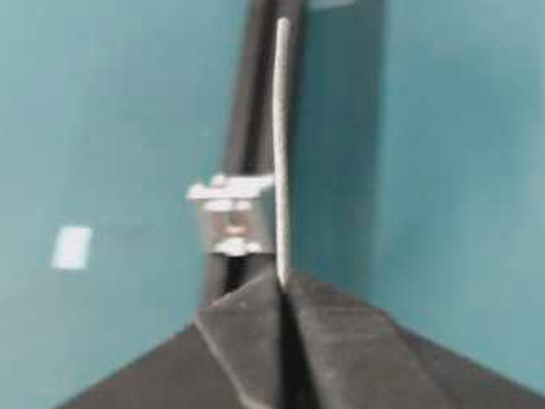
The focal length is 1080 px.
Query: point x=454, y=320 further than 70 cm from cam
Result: Nope.
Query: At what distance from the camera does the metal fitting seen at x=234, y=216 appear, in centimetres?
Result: ~30.5 cm.
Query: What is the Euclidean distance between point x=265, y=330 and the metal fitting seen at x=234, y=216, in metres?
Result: ~0.188 m.
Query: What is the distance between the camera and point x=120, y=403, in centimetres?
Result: ~9.0 cm.
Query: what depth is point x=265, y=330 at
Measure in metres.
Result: ~0.117 m.
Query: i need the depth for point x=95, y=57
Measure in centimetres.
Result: ~43.6 cm.
